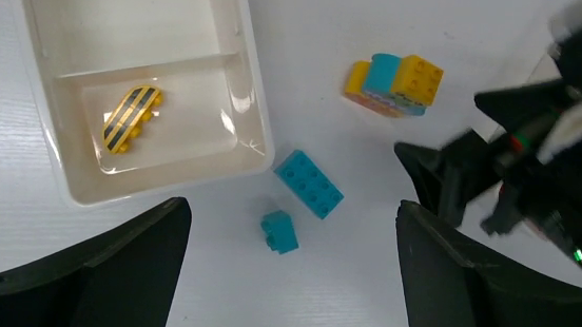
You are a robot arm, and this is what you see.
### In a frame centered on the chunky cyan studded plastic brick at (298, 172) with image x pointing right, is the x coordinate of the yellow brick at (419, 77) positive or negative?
positive

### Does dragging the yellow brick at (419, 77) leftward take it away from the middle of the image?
no

